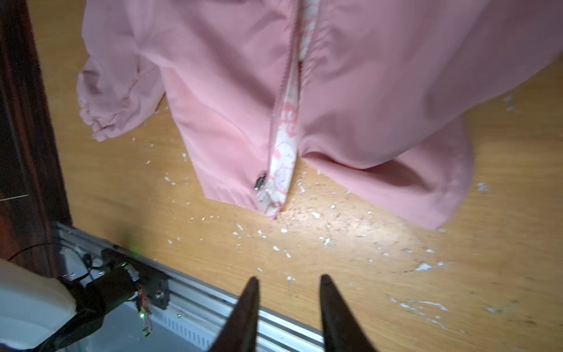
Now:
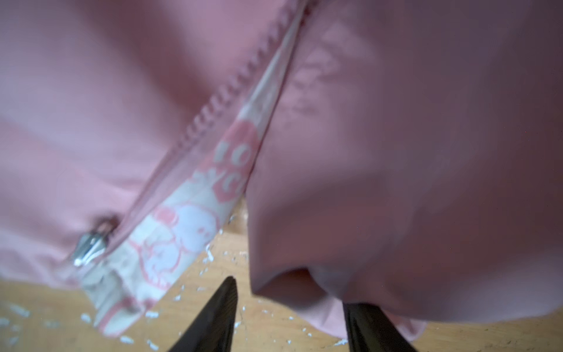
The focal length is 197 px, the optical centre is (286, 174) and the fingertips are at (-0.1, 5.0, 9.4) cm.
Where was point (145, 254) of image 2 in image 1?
[275, 179]
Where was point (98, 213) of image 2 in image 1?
[258, 171]
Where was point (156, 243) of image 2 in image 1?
[277, 171]
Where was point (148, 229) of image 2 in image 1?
[274, 166]
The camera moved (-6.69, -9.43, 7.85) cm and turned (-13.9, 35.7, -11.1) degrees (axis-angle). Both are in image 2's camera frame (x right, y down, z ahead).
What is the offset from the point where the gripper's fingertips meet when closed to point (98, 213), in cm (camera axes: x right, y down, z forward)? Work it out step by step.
Match in image 1: (258, 171)
Lens distortion: small
Corrected for the turn = (258, 171) rotated by (13.9, -35.7, 11.1) degrees = (100, 86)
Shift in y = 86 - 213 = -127 px
Pixels from centre = 86 - 174 = -88 px
Depth = (focal length * move down - pixels from centre * move ahead) / shift = (197 * (-9.43) - (-88) * 7.85) / (-127) = (-1857.71 - (-690.8)) / (-127) = -1166.91 / (-127) = 9.2 cm
Right of the camera = (x - centre x) * depth / focal length = (98 - 286) * 9.2 / 197 = -8.8 cm
Down from the camera = (y - centre y) * depth / focal length = (213 - 174) * 9.2 / 197 = 1.8 cm
Offset = (right, down, depth) - fingertips = (-8.8, 1.8, 9.2) - (-0.1, 5.0, 9.4) = (-8.7, -3.2, -0.2) cm
Between the fingers? no
